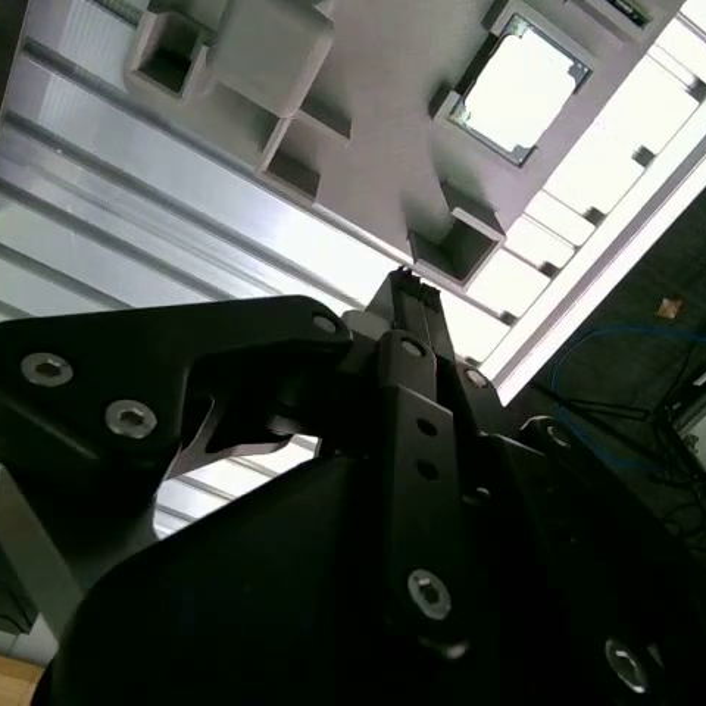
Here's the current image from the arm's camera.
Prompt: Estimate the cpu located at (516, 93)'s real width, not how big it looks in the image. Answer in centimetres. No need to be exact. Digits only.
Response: 5

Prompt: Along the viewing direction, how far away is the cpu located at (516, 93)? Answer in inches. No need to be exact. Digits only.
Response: 11

